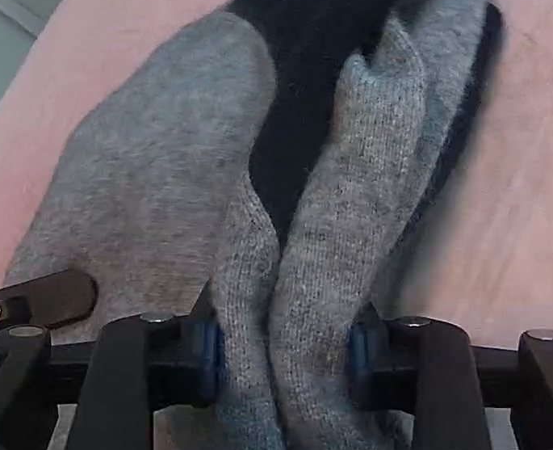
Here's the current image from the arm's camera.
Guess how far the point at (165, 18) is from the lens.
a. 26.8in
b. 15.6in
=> b. 15.6in
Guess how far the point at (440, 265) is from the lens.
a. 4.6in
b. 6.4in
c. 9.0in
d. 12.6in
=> b. 6.4in
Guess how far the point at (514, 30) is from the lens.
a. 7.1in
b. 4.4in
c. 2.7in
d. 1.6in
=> a. 7.1in
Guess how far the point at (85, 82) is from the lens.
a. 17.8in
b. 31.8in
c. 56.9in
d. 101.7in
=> a. 17.8in
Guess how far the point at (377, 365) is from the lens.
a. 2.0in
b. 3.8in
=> b. 3.8in
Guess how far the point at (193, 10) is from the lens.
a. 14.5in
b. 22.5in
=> a. 14.5in
